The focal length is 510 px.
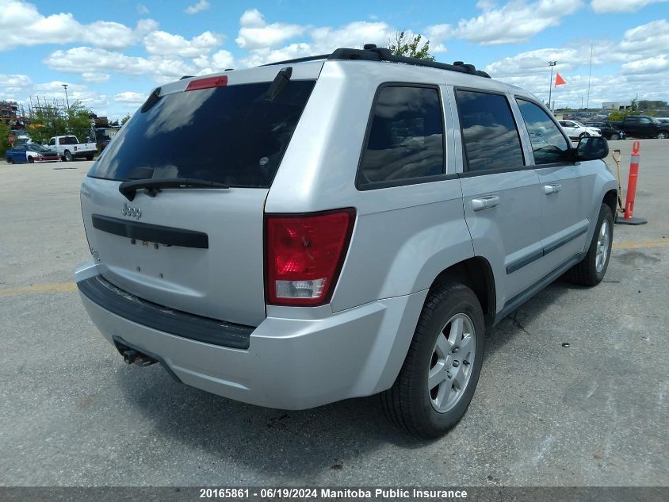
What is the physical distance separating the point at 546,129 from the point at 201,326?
9.92 ft

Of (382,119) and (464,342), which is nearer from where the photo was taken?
(382,119)

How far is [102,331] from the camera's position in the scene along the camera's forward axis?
8.98 ft

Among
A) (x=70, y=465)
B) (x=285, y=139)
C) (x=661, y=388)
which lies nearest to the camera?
(x=285, y=139)

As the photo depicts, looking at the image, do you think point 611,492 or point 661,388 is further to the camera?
point 661,388

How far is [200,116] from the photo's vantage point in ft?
8.12

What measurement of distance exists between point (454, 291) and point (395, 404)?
2.02ft

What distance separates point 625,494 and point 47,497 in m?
2.55

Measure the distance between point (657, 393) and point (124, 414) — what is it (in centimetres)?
312

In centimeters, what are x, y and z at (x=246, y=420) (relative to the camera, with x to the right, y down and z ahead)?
(-49, 95, 287)

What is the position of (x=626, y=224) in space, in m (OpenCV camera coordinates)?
(4.46, -0.40, 7.84)

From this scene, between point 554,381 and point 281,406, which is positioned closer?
point 281,406

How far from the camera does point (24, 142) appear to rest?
4698 centimetres

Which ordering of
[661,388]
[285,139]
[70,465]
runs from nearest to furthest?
[285,139] < [70,465] < [661,388]

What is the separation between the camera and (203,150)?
7.66 ft

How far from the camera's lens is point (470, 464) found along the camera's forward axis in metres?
2.45

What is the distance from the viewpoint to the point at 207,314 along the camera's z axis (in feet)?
7.41

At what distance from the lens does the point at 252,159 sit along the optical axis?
7.01 ft

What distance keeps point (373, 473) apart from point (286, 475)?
410mm

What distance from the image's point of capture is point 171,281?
2.35 m

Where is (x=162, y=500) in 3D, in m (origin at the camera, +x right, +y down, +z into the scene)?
(-0.76, 1.10, 2.26)

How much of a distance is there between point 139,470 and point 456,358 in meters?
1.67

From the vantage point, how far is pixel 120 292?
8.90 feet
